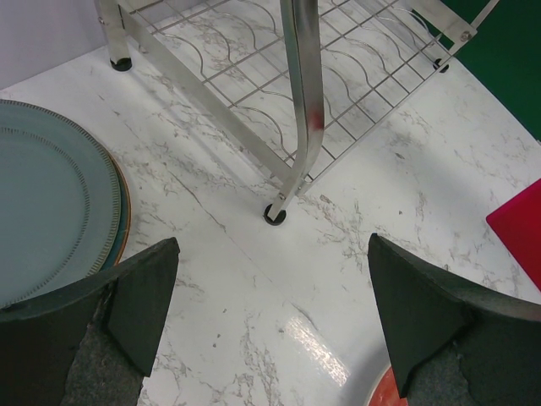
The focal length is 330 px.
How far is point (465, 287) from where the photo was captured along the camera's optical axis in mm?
88

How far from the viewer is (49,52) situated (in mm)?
358

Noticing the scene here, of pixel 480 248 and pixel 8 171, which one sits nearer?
pixel 8 171

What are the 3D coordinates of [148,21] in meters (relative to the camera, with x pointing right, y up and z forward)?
(-0.163, 0.234, 0.420)

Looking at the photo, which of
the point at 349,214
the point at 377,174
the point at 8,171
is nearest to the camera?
the point at 8,171

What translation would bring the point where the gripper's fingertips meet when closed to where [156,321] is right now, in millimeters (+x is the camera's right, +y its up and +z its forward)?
(-42, -25, -26)

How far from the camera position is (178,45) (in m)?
0.426

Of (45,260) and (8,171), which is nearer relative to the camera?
(45,260)

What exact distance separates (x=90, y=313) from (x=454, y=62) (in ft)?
2.033

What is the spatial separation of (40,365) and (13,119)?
0.332 metres

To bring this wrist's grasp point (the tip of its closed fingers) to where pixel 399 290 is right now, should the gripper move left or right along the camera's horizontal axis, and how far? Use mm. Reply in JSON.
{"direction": "right", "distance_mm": 44}

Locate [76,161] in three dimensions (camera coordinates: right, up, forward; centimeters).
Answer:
(-18.6, 4.0, 30.8)

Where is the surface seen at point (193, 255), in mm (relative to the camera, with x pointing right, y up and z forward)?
(-81, -50, 328)

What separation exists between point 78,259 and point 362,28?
1.647 feet

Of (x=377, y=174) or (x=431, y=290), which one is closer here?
(x=431, y=290)

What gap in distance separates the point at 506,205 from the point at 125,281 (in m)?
0.491

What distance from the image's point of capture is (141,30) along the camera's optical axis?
343mm

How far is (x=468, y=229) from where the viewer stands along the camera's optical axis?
41.2 cm

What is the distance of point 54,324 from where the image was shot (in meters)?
0.067

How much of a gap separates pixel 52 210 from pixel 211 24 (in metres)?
0.319

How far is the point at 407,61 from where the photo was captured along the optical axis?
499 mm

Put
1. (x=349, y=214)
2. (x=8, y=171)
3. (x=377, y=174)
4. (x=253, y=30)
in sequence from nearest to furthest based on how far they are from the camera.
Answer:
(x=8, y=171) < (x=349, y=214) < (x=377, y=174) < (x=253, y=30)

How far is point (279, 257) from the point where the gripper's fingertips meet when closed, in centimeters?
20.0

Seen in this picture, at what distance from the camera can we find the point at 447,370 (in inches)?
3.17

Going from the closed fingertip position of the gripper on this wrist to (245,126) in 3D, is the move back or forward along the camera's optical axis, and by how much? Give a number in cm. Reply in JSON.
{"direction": "forward", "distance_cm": 16.0}

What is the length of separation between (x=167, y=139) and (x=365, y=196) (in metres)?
0.239

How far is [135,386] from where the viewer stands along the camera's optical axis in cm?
10.5
